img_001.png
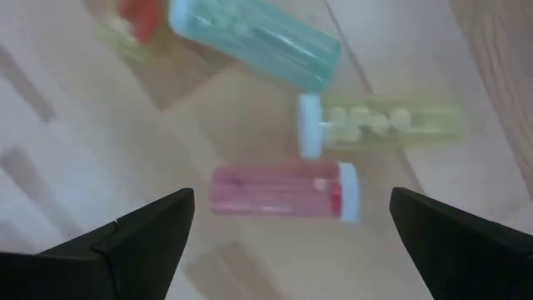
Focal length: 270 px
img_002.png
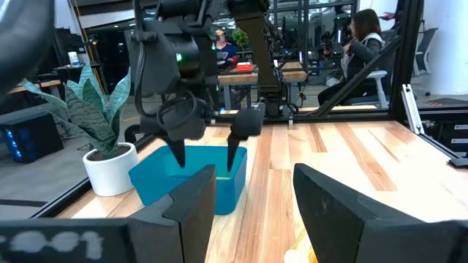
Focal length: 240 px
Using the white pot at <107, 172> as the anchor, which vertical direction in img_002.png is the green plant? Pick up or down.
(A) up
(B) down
A
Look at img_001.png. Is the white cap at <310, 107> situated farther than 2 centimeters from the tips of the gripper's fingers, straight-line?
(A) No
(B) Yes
B
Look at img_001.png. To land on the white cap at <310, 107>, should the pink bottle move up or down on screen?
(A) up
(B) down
A
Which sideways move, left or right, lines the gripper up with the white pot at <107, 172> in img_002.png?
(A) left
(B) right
A
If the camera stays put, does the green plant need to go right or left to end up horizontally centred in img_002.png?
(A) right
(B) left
A
